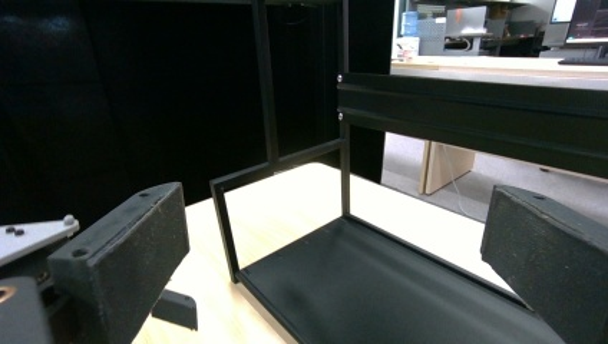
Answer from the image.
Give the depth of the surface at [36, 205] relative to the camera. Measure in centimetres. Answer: About 110.0 cm.
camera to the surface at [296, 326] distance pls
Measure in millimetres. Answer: About 316 mm.
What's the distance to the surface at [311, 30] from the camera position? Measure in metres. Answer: About 1.458 m.
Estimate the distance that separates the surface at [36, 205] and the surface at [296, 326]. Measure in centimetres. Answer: About 122.6 cm.
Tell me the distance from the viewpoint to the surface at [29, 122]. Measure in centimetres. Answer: About 102.7 cm.
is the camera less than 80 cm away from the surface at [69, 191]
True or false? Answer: False.
